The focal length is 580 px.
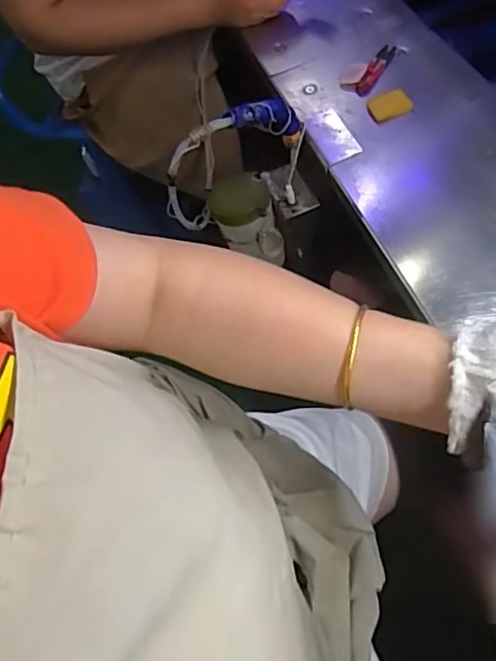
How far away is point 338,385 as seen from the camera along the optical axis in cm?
35.7

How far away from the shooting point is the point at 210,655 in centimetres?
23.2

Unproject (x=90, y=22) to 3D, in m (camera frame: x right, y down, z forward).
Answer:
(-0.226, -0.443, 0.790)

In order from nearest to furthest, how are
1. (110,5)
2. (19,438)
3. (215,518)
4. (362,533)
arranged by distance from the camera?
(19,438)
(215,518)
(362,533)
(110,5)

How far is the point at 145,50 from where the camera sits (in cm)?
88.7

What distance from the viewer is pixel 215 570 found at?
0.804 feet

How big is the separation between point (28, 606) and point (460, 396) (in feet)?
0.71

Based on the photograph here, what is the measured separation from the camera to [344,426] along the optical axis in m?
0.68

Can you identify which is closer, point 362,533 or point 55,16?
point 362,533

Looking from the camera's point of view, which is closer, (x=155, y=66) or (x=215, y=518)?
(x=215, y=518)

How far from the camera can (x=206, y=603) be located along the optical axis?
23.6 cm

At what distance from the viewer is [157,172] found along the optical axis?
101.9 cm

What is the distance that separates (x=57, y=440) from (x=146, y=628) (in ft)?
0.21

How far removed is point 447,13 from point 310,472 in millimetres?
731

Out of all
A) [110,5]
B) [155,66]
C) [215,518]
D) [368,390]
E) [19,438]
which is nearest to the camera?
[19,438]

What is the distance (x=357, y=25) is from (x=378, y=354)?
617 millimetres

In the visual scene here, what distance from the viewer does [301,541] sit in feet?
1.39

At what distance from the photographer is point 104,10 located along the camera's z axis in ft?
2.57

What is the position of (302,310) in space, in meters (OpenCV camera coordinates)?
(0.034, -0.015, 0.349)

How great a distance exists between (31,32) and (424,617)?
0.94 meters

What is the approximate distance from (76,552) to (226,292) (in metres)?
0.18

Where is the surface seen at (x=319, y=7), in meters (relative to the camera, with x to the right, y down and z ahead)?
(0.106, -0.493, 0.795)

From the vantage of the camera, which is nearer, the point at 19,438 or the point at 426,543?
the point at 19,438
